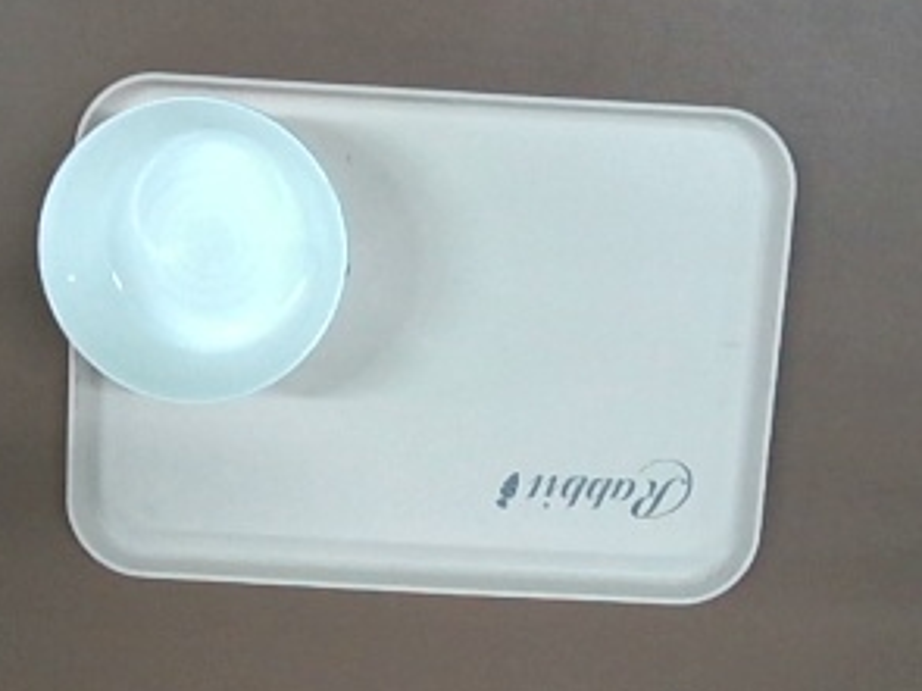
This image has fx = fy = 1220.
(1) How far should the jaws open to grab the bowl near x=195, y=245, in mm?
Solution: About 119 millimetres
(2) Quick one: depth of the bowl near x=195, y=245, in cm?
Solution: About 50.7 centimetres
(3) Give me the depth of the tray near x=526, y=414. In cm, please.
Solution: About 53.5 centimetres
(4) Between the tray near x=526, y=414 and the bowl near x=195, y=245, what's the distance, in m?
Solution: About 0.162 metres
